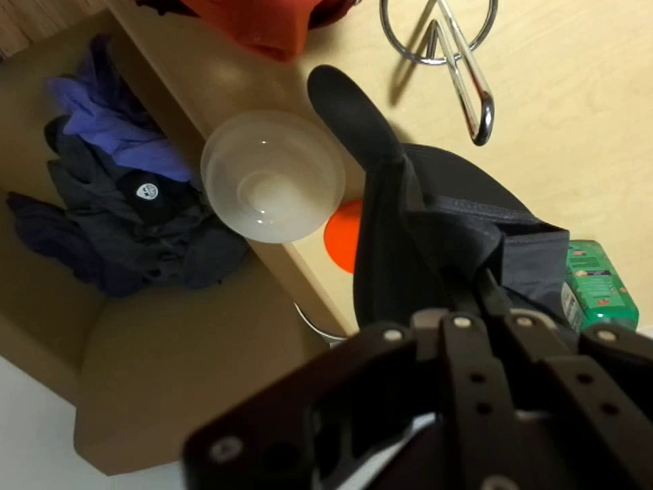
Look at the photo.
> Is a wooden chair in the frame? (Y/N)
N
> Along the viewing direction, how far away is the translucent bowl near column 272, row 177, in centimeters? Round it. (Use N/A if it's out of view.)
68 centimeters
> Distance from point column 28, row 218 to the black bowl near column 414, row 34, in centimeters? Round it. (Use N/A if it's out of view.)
N/A
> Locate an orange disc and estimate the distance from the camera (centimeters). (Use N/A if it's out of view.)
column 343, row 235, 74 centimeters
